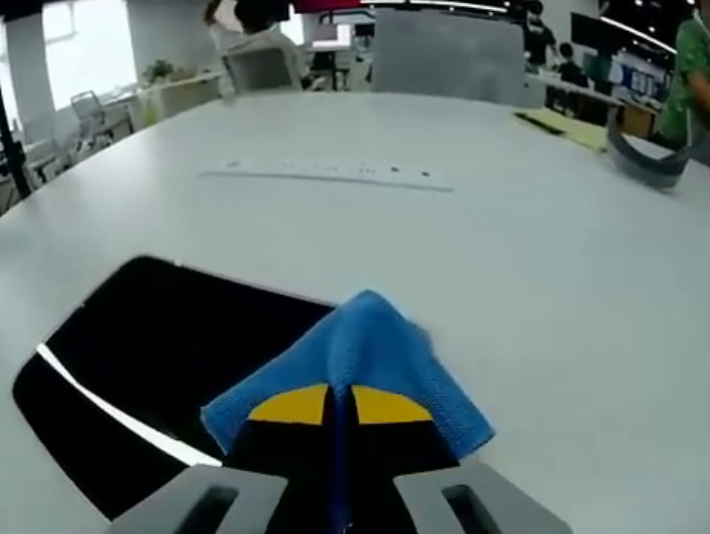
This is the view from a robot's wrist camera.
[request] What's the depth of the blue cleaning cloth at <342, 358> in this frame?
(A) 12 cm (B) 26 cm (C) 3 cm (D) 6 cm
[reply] (A)
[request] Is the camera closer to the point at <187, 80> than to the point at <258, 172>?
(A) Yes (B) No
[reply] (B)
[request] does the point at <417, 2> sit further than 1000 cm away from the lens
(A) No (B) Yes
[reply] (A)
